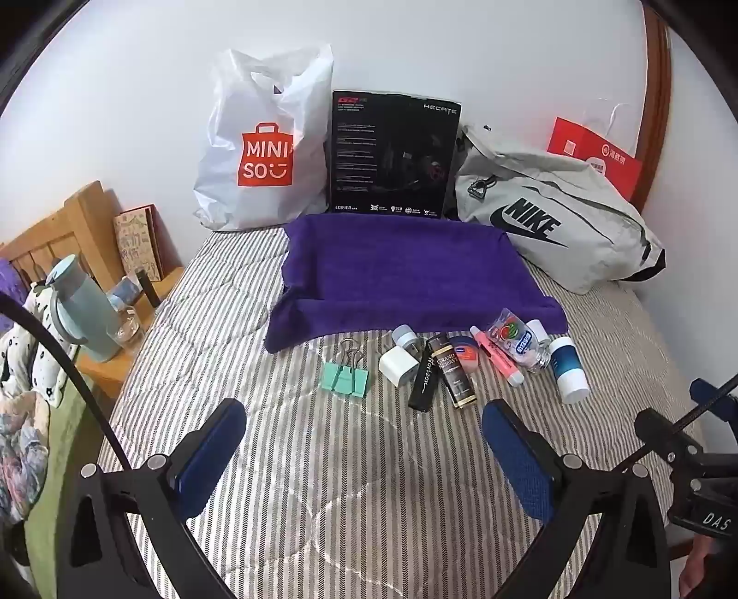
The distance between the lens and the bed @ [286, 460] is 21 cm.
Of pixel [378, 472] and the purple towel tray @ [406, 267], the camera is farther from the purple towel tray @ [406, 267].
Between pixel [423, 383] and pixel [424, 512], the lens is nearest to pixel [424, 512].
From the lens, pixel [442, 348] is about 27 cm away.
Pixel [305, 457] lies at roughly 22 cm from the camera.
